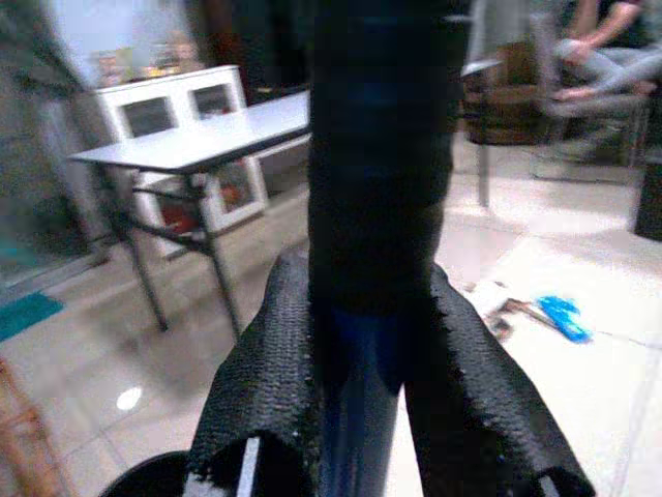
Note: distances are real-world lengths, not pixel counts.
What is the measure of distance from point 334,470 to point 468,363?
0.151ft

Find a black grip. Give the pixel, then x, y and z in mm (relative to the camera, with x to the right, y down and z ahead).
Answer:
(378, 155), at (7, -13, 60)

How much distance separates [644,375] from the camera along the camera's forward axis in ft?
3.504

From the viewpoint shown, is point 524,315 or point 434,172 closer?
point 434,172

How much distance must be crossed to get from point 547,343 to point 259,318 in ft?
4.433

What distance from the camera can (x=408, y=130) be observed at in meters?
0.060

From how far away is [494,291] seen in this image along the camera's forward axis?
4.583ft

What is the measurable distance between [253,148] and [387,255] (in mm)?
1006

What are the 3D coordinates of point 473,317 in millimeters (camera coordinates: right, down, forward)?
(26, 13, 75)

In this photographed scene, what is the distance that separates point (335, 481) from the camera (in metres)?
0.093

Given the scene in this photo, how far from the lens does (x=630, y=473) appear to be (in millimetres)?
873

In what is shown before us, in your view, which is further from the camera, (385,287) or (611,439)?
(611,439)

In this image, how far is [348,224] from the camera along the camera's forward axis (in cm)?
6.5

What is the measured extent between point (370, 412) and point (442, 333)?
0.084ft

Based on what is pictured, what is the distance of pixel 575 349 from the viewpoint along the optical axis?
118.1 centimetres

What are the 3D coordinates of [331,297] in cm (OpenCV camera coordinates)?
(0.0, 1.0, 7.3)

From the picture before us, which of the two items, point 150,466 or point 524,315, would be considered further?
point 524,315

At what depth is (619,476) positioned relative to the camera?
0.871 meters
